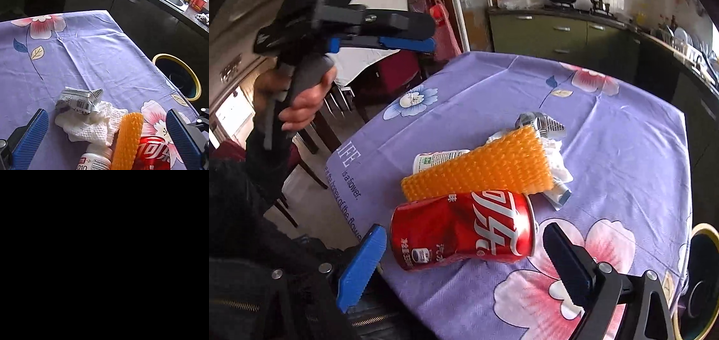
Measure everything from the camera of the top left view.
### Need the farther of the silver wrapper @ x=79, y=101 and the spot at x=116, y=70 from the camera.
the spot at x=116, y=70

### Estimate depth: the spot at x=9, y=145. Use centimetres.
approximately 7.5 cm

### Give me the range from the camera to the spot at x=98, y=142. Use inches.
approximately 8.7 in

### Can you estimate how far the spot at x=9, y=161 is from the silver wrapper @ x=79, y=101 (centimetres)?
approximately 18.8 cm

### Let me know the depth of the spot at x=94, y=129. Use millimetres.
approximately 237 mm

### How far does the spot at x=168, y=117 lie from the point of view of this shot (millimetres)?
approximately 111 mm

